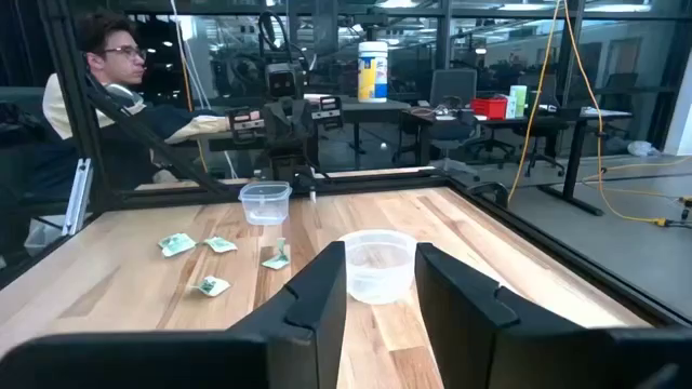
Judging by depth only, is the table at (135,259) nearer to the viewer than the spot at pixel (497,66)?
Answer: Yes.
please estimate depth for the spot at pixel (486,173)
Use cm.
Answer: The depth is 356.4 cm.
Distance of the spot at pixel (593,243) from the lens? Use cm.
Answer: The camera is 238.5 cm from the spot at pixel (593,243).
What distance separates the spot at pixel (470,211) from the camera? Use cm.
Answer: Looks like 68.1 cm.
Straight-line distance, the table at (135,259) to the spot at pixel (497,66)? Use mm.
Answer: About 3921 mm apart.
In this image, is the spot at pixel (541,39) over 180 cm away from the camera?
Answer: Yes.
